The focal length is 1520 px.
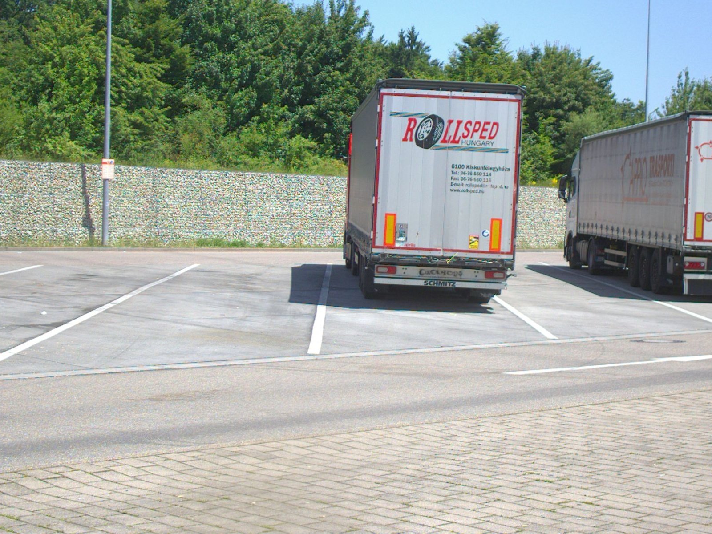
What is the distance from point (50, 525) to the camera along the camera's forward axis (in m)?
7.07

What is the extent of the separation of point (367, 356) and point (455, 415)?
6.61 meters

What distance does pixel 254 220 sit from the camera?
52898 millimetres

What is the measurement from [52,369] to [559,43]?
59712 mm

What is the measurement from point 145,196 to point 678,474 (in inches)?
1639

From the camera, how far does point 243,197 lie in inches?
2074

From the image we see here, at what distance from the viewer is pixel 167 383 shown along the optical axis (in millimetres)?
15108

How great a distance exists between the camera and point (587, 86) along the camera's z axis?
71.1 m

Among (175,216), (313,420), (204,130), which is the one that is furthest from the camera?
(204,130)

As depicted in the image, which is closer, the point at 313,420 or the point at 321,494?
the point at 321,494

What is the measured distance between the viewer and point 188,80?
5592 cm

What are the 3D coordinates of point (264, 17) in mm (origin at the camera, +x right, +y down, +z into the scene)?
(-3504, -9446, 57976)

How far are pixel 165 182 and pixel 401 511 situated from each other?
43322 mm

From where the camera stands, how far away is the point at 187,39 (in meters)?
56.4

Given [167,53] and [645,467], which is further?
[167,53]

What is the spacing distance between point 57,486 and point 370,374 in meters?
8.28

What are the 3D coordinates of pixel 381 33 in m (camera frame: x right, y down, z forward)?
(1.06, -9.70, 63.74)

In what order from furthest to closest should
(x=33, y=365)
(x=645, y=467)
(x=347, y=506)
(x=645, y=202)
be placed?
(x=645, y=202) → (x=33, y=365) → (x=645, y=467) → (x=347, y=506)

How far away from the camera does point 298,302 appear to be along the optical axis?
27.3 metres

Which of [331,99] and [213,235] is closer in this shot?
[213,235]

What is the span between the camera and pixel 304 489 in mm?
8209

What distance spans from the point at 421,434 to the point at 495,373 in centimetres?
648

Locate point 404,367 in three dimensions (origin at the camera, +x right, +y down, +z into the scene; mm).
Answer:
(544, 1126, 17162)
